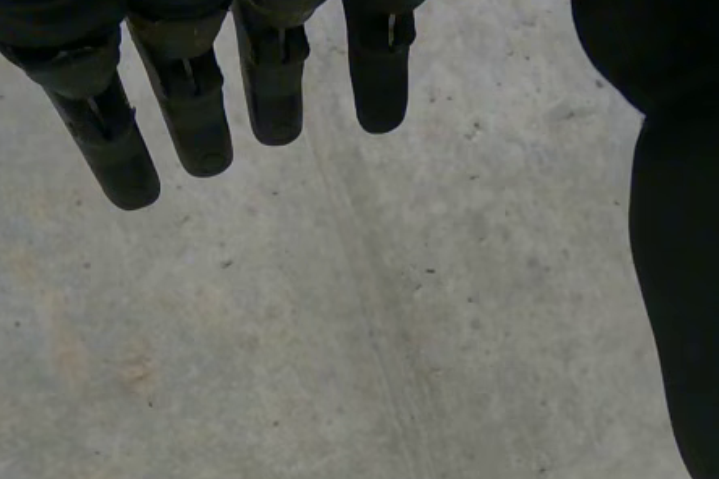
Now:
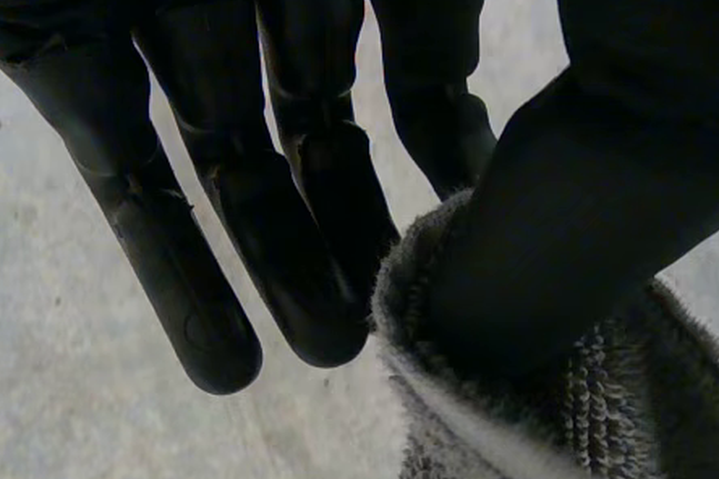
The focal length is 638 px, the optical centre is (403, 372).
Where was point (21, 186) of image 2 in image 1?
[247, 318]
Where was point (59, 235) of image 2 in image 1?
[277, 361]
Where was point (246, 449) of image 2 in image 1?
out of view
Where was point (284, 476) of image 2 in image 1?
out of view
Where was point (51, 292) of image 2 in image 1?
[270, 415]
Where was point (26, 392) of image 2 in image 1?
out of view
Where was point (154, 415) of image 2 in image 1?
out of view
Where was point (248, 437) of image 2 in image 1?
out of view
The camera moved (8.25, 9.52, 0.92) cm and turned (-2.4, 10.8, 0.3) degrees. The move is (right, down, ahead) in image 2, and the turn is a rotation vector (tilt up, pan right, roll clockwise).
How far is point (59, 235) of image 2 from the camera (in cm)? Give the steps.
Same point in image 1: (277, 361)
Lens distortion: small
Corrected for the turn = (277, 361) rotated by (2.4, -10.8, -0.3) degrees = (145, 334)
Parallax in y = 334 − 235 = 99 px
Pixels from centre = 334 − 372 = -38 px
Depth = (focal length × move down − pixels from centre × move ahead) / parallax = (638 × 9.52 − (-38) × 0.92) / 99 = (6073.76 − (-34.96)) / 99 = 6108.72 / 99 = 61.7 cm
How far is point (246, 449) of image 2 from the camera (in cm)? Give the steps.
Same point in image 1: out of view, so can't triangulate
Depth ≈ 69.0 cm
